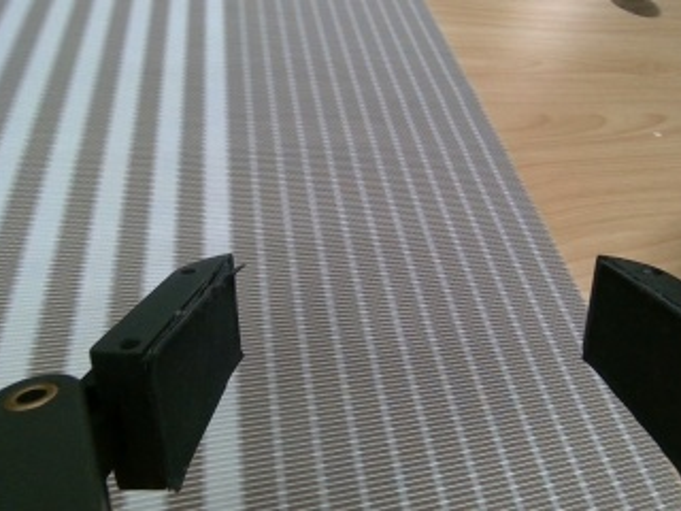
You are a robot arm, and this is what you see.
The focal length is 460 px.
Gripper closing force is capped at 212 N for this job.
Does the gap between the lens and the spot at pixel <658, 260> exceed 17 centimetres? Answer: yes
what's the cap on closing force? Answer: 212 N
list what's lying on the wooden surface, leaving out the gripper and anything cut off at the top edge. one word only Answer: placemat
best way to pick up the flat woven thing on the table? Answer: pinch it by an edge
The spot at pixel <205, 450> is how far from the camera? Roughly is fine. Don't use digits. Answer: fifteen centimetres
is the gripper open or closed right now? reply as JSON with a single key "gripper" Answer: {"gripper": "open"}
